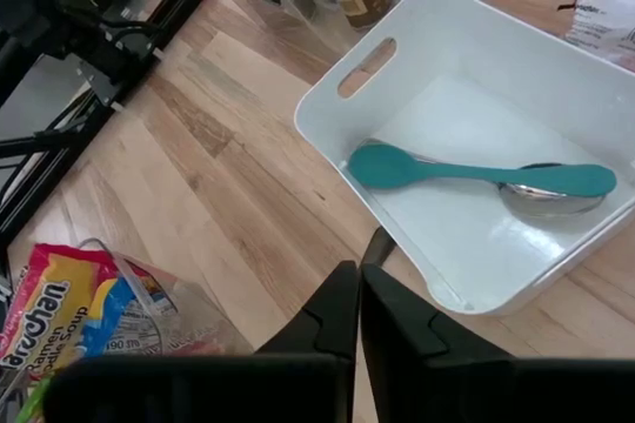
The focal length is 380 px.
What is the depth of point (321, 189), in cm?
34.8
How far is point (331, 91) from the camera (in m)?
0.285
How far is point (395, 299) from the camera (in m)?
0.079
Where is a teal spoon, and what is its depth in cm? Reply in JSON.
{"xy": [385, 168], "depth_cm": 30.3}
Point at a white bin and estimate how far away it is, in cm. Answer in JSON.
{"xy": [489, 95], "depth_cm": 29.5}
